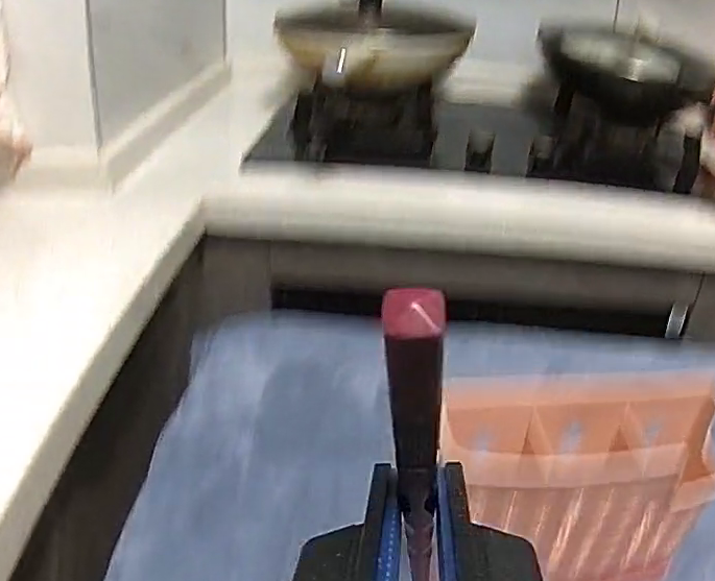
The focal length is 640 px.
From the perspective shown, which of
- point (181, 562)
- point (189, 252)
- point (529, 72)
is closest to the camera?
point (181, 562)

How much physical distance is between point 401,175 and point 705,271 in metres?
0.443

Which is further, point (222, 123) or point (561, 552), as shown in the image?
point (222, 123)

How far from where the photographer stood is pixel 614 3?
3.722 ft

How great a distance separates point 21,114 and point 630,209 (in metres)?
0.835

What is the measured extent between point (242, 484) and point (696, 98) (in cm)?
80.6

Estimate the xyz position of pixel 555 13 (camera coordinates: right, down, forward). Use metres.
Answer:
(0.387, -0.563, 1.163)

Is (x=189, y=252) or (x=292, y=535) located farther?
(x=189, y=252)

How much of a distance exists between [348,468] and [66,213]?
0.505 metres

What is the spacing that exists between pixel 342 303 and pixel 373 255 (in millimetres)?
87

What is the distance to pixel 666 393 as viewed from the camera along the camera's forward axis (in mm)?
372

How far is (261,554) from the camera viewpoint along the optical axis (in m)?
0.431

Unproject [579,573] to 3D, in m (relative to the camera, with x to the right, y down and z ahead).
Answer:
(0.143, 0.186, 0.375)

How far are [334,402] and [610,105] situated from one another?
2.210 feet

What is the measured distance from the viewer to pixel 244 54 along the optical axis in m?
1.276

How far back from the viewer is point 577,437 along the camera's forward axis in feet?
1.272

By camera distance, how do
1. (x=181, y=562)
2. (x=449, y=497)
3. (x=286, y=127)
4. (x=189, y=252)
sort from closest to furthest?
(x=449, y=497)
(x=181, y=562)
(x=189, y=252)
(x=286, y=127)

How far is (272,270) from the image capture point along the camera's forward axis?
85.1 cm

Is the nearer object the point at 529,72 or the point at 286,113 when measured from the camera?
the point at 286,113

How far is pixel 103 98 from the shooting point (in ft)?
2.537

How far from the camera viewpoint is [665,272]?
80.0 cm

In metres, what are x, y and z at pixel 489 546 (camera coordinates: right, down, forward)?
(0.019, 0.037, 0.088)

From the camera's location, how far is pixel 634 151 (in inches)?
39.19
